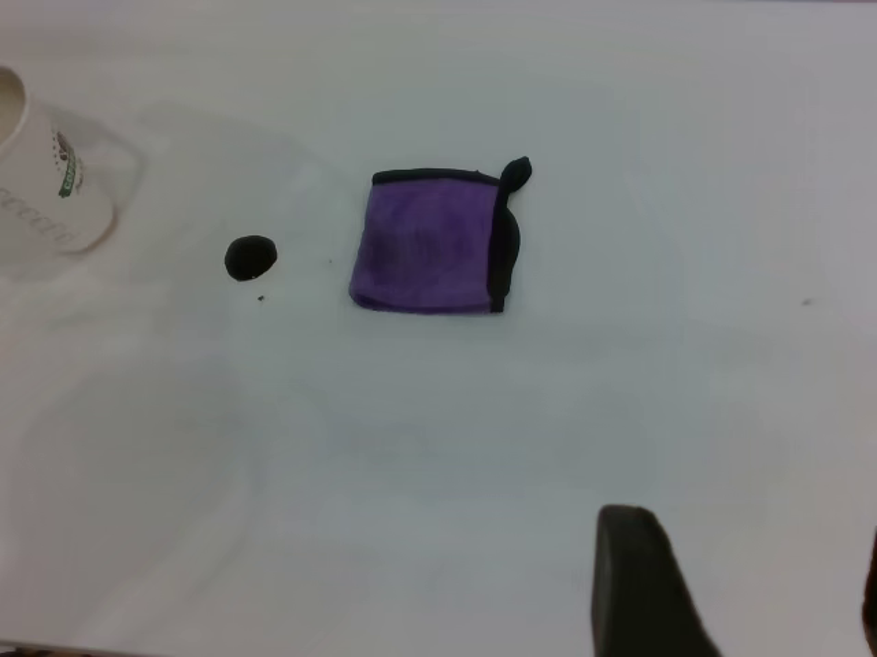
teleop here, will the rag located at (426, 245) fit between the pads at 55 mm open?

Nope.

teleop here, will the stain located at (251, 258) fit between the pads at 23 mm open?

Nope.

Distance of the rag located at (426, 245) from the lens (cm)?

Its depth is about 59.6 cm.

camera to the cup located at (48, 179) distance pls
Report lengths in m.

Maybe 0.561 m.

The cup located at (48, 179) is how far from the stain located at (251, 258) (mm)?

Around 141 mm.

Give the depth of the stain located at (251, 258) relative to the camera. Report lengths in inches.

About 24.1 in from the camera.

